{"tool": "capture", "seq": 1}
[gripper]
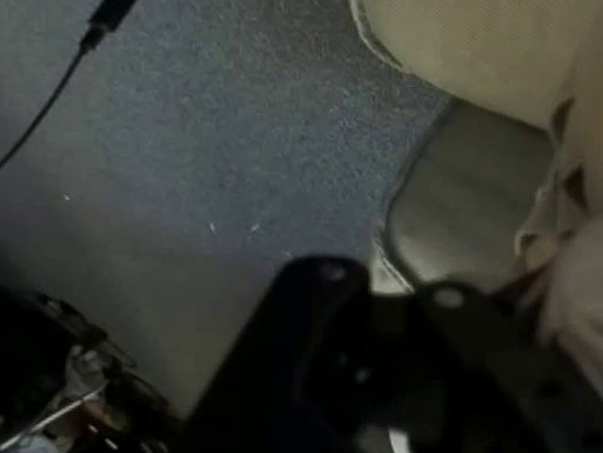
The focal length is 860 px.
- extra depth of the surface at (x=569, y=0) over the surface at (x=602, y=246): 16 centimetres
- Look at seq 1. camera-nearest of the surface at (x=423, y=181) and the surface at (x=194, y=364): The surface at (x=423, y=181)
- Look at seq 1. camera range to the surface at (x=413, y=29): 34 centimetres
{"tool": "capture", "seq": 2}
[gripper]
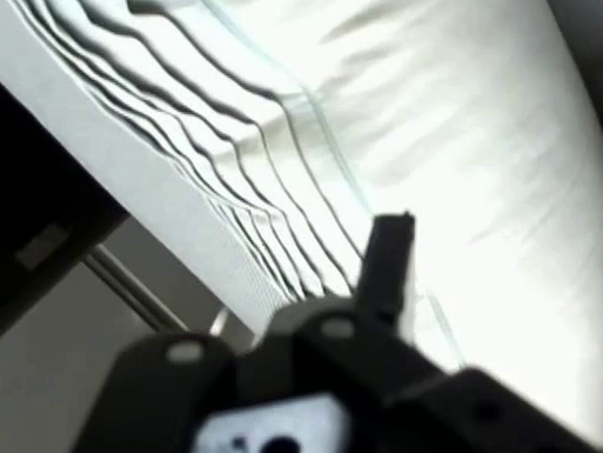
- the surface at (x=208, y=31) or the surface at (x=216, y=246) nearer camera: The surface at (x=208, y=31)
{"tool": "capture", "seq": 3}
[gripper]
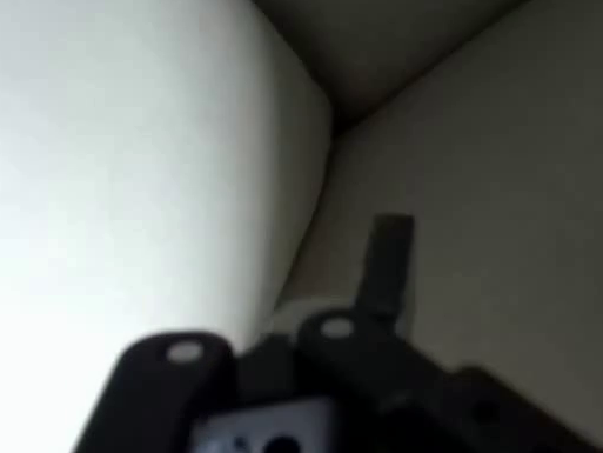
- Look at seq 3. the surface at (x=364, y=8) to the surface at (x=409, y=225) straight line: 24 centimetres
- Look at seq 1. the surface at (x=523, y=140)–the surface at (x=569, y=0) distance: 8 centimetres
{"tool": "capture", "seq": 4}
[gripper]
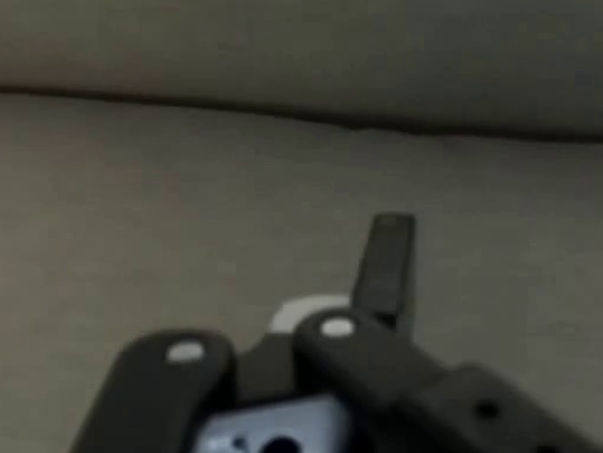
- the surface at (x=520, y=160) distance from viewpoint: 29 centimetres
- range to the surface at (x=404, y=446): 10 centimetres
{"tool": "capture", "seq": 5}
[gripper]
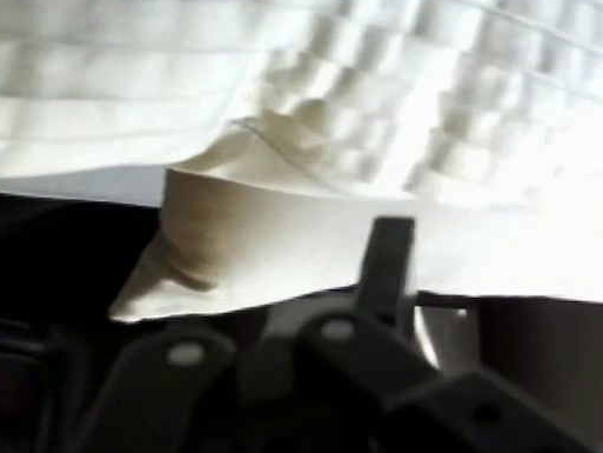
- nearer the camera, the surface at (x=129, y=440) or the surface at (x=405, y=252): The surface at (x=129, y=440)
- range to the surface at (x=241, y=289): 35 centimetres
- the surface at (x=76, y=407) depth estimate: 135 centimetres
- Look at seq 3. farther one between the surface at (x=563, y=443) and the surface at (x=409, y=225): The surface at (x=409, y=225)
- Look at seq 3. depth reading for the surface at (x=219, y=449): 11 centimetres
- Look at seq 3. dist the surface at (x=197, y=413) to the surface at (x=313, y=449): 2 centimetres
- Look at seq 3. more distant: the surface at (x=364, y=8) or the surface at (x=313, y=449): The surface at (x=364, y=8)
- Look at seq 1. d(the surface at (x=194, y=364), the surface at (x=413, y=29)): 199 centimetres
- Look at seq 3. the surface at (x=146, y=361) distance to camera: 11 centimetres
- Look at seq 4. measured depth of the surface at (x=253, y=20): 31 centimetres
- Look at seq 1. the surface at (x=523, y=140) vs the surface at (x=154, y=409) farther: The surface at (x=154, y=409)
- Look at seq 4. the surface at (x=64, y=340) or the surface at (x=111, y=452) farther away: The surface at (x=64, y=340)
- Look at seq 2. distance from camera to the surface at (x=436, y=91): 29 centimetres
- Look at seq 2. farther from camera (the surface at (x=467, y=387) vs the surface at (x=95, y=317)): The surface at (x=95, y=317)
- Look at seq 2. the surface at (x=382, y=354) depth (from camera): 11 centimetres
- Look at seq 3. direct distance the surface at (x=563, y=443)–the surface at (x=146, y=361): 5 centimetres
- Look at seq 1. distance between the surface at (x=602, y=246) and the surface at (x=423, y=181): 23 centimetres
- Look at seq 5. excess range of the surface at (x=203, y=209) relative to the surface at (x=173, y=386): 23 centimetres
